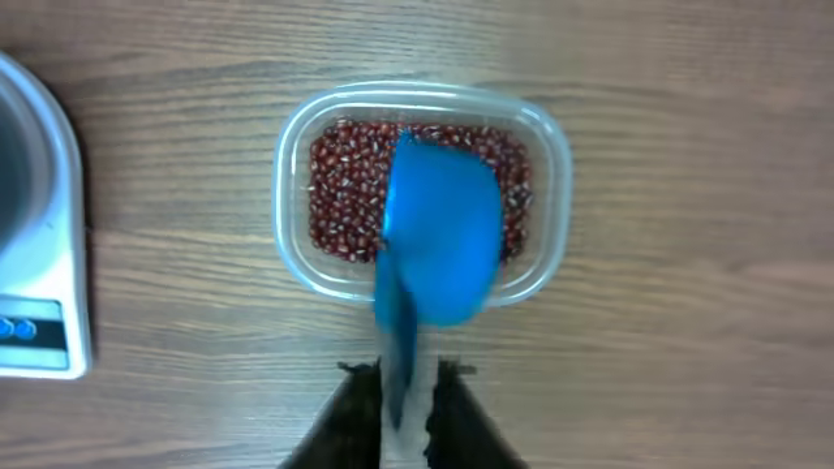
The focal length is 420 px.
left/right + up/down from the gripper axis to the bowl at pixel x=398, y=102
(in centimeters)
To line the gripper up with the bowl at pixel x=398, y=102 in its own frame, it should move 1 cm left and 4 cm up.

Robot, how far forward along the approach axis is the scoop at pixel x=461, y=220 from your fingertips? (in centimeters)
Roughly 14 cm.

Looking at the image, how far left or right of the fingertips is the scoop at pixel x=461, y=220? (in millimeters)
Roughly 25 mm right for the scoop at pixel x=461, y=220.

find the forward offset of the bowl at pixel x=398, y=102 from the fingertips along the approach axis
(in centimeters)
15 cm from the fingertips.

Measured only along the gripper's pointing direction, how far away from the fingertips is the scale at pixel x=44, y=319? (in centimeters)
Still 16 cm.

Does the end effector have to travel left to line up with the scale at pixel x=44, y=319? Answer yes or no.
yes

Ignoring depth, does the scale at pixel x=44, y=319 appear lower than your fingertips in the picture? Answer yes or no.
No.

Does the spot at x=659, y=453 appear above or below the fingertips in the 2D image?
In the 2D image, the spot at x=659, y=453 is below the fingertips.

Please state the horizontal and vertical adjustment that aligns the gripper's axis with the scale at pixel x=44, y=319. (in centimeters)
The in-plane displacement from the gripper axis to the scale at pixel x=44, y=319 amounts to 25 cm left and 10 cm down.

